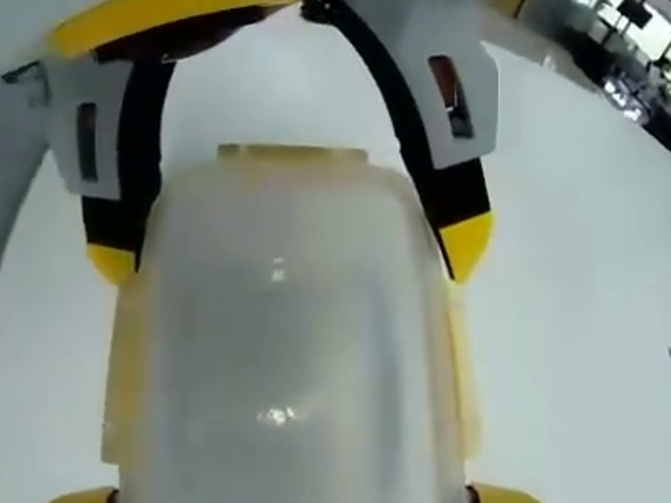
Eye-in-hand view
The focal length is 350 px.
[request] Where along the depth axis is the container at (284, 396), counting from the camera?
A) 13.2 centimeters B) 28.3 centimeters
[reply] A) 13.2 centimeters
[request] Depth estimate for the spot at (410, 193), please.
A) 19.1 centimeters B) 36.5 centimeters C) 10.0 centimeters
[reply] A) 19.1 centimeters
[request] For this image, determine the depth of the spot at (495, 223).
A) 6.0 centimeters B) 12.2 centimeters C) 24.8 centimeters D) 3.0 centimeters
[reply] C) 24.8 centimeters
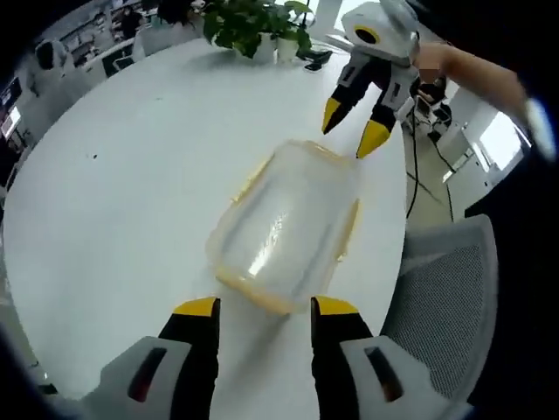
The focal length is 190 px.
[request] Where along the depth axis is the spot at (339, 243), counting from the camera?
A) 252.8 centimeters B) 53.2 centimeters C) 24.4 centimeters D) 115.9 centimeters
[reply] C) 24.4 centimeters
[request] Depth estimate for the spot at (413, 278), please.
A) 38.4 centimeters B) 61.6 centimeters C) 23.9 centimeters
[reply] C) 23.9 centimeters
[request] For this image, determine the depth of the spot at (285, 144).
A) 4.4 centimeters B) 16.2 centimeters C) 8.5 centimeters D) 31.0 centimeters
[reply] D) 31.0 centimeters
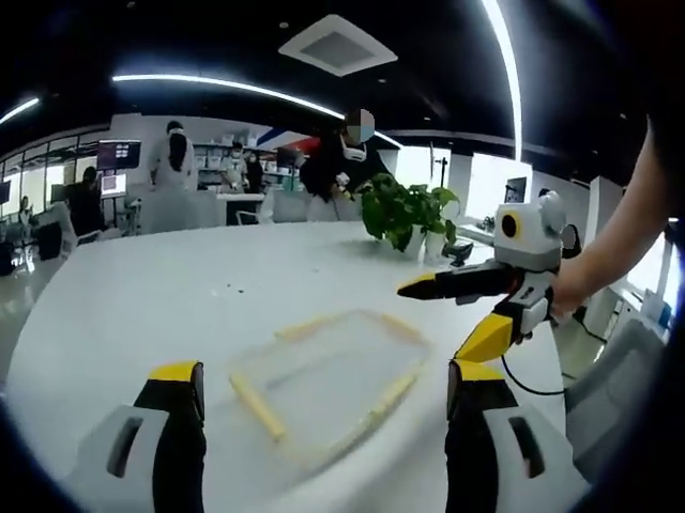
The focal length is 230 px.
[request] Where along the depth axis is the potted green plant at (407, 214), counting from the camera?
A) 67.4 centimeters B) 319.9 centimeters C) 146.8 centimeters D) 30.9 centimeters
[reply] A) 67.4 centimeters
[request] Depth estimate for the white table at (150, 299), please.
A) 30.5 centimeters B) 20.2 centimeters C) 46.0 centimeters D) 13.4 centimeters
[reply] A) 30.5 centimeters
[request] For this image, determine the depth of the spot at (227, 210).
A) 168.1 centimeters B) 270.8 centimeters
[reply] B) 270.8 centimeters
